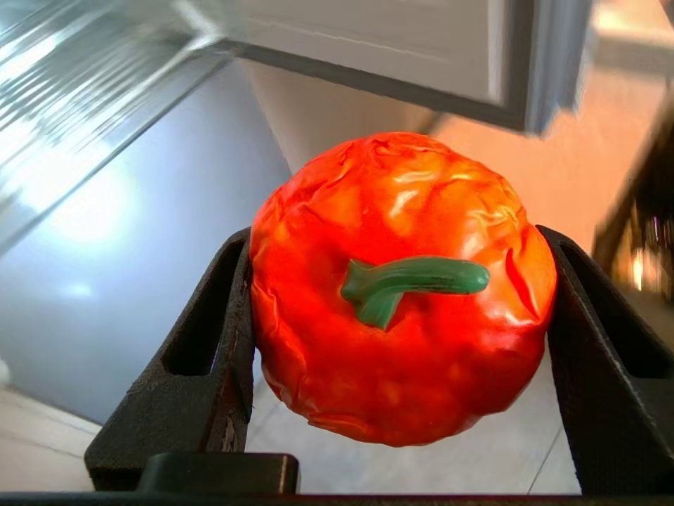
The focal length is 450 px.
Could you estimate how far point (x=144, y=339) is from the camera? The camera is 0.855m from point (x=144, y=339).
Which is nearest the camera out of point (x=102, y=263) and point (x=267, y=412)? The nearer one is point (x=102, y=263).
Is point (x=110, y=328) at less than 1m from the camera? yes
